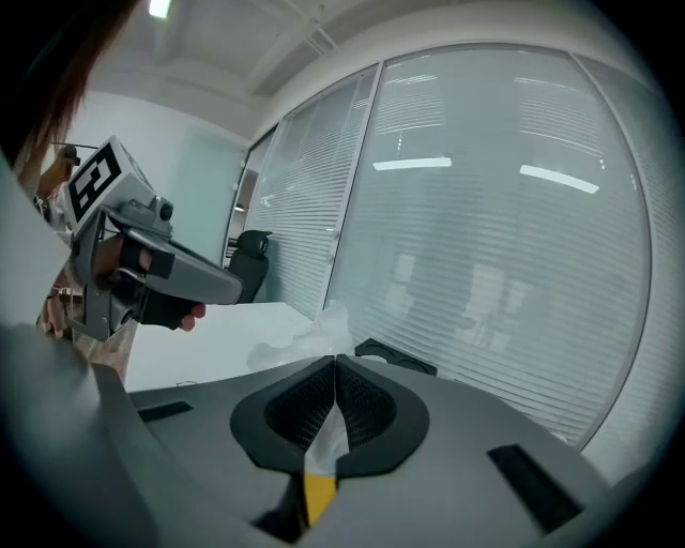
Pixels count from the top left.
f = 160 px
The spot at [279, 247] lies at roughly 34.7 inches from the camera.
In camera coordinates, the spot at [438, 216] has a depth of 16.1 inches.
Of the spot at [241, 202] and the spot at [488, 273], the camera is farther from the spot at [241, 202].
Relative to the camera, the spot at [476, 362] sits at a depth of 12.3 inches.
